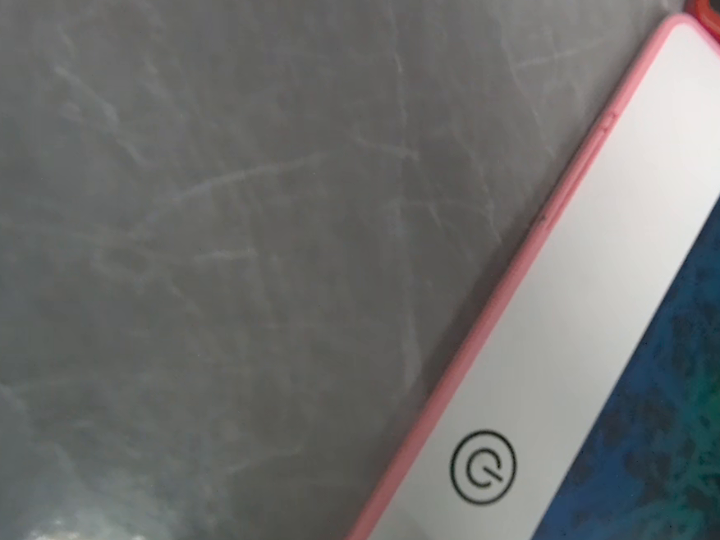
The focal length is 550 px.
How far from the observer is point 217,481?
94mm

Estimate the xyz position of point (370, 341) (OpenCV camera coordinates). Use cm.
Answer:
(0.2, 1.2, 9.9)

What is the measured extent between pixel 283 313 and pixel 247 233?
1.4 centimetres

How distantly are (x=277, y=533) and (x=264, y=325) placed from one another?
0.033m

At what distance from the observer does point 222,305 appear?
9.8cm

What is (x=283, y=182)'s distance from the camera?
101mm

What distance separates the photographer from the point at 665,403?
0.323ft

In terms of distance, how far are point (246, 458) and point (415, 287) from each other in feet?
0.129

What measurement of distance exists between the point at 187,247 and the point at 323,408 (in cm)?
3.3

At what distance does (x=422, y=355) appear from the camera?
0.099 m

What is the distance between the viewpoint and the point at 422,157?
0.340 ft

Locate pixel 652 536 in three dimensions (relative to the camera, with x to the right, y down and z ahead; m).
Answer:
(0.057, 0.049, 0.095)

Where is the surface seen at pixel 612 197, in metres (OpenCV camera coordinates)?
(0.050, -0.014, 0.104)

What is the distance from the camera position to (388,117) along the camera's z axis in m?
0.104

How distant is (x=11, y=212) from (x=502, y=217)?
0.256 ft

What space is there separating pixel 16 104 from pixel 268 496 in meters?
0.068

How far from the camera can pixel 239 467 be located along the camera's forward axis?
9.5 cm

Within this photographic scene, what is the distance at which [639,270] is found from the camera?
10.2cm
